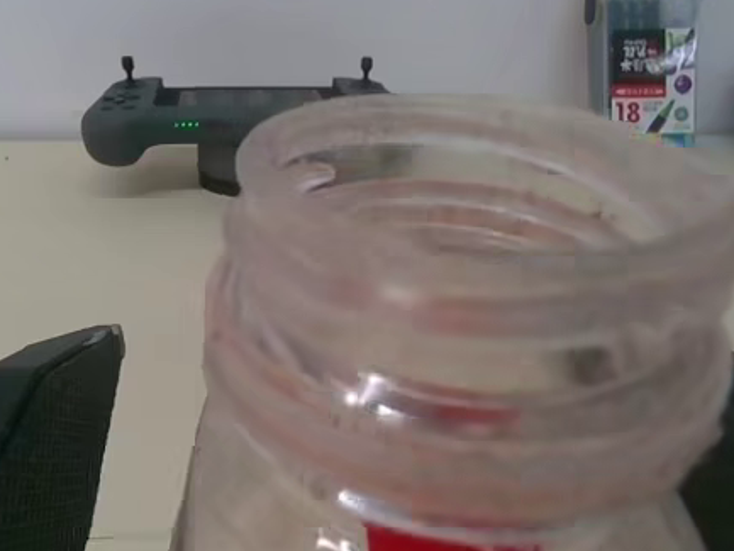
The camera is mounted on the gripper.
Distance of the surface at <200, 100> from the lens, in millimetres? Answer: 448 millimetres
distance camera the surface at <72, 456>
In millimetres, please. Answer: 77 millimetres
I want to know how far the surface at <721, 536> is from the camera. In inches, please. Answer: 3.0 inches
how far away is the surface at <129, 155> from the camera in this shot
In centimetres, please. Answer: 41.2 centimetres
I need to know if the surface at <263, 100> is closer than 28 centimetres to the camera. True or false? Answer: False
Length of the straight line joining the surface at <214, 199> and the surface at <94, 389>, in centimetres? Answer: 35.9 centimetres
